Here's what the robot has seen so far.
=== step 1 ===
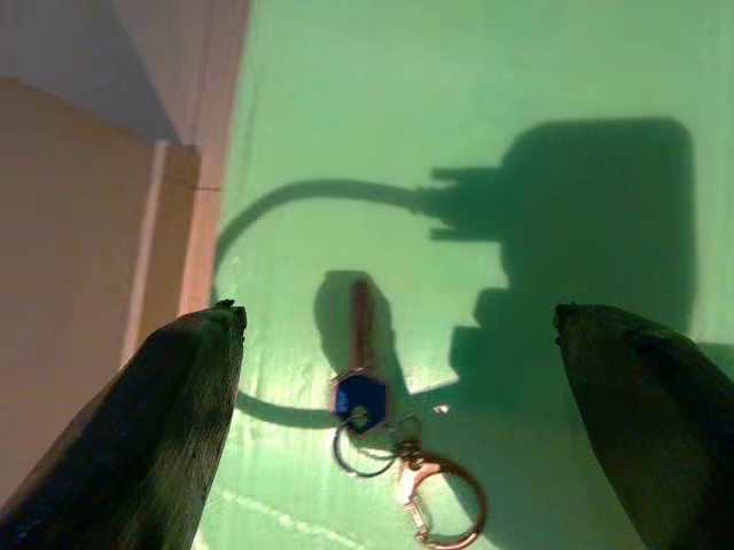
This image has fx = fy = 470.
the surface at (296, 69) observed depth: 0.16 meters
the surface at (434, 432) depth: 0.13 meters
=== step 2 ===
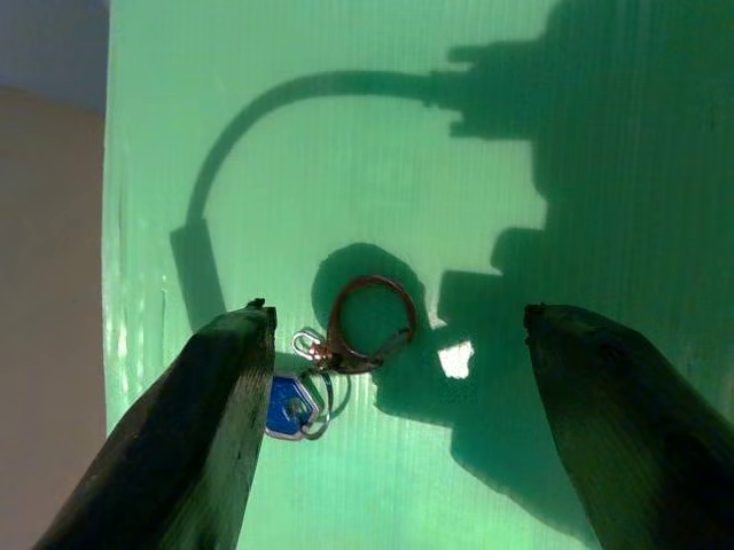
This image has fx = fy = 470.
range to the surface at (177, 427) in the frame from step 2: 0.06 meters
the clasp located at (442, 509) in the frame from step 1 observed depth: 0.12 meters
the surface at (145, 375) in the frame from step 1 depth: 0.07 meters
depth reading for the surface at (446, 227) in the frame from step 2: 0.12 meters
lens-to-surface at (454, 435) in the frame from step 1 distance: 0.13 meters
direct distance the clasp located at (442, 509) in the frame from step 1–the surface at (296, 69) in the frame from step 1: 0.14 meters
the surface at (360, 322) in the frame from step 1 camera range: 0.14 meters
